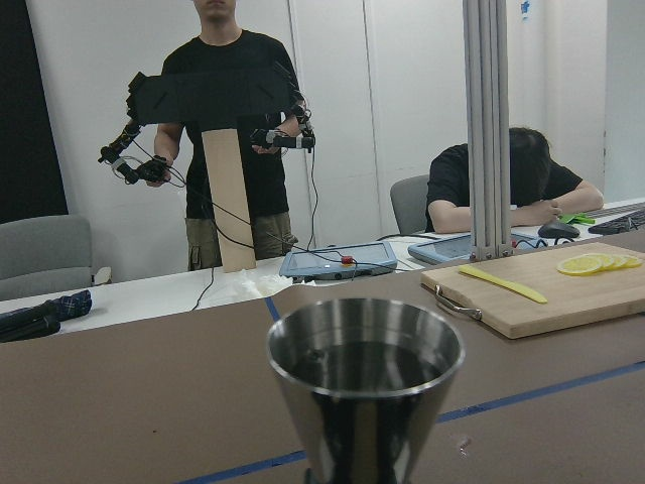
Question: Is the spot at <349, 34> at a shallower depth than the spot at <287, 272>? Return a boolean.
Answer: false

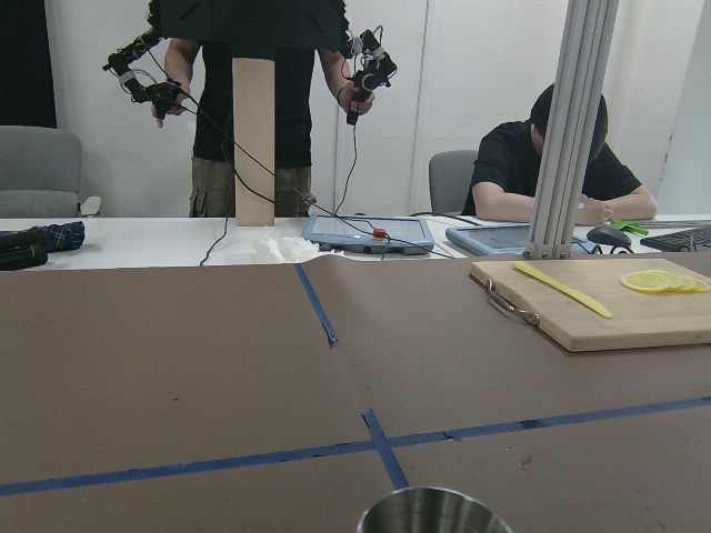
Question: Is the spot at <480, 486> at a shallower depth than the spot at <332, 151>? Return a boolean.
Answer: true

